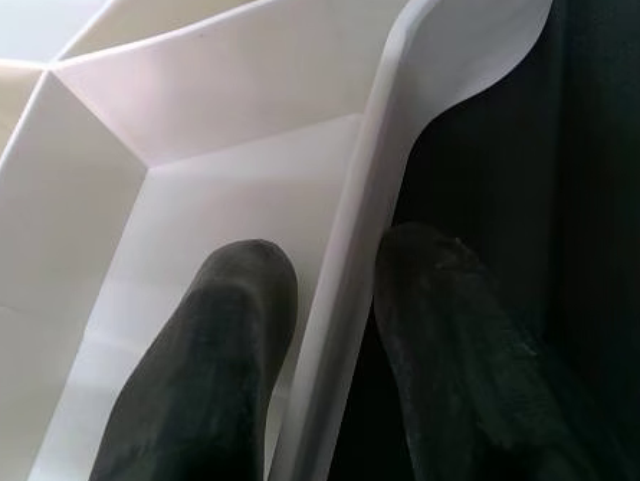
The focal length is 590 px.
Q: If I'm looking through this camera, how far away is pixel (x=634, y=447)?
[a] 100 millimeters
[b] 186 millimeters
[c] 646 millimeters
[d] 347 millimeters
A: a
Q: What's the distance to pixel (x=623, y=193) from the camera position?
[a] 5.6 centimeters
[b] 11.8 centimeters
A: b
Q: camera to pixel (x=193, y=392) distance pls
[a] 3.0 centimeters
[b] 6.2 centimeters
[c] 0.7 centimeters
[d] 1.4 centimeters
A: b
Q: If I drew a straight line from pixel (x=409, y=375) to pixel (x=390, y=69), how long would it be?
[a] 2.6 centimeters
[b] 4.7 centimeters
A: b
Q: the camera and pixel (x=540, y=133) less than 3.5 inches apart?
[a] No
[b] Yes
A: a
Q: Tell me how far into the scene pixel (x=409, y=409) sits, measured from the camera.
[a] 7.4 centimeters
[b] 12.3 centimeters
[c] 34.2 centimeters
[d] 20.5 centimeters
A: a
